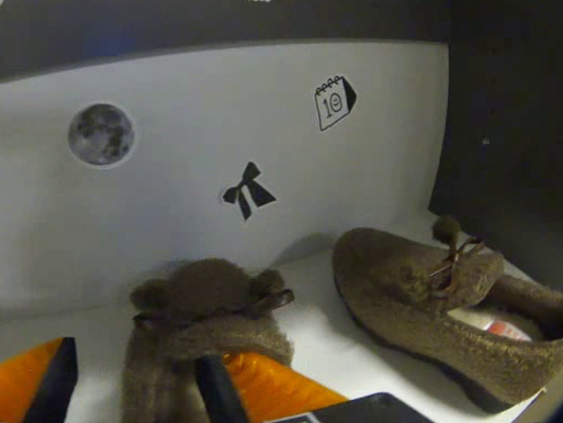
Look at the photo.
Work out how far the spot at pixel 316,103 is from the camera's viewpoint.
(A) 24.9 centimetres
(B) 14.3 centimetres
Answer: A
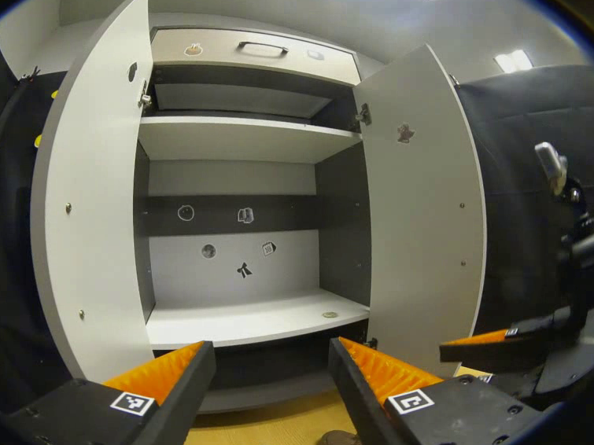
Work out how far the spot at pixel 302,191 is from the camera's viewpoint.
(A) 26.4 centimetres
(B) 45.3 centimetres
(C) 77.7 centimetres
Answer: C
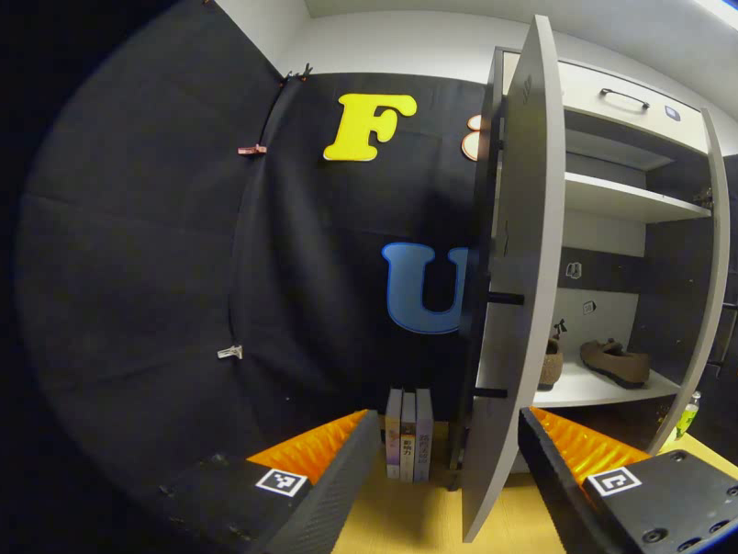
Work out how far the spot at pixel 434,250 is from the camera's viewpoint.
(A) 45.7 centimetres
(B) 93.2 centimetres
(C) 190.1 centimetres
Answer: B
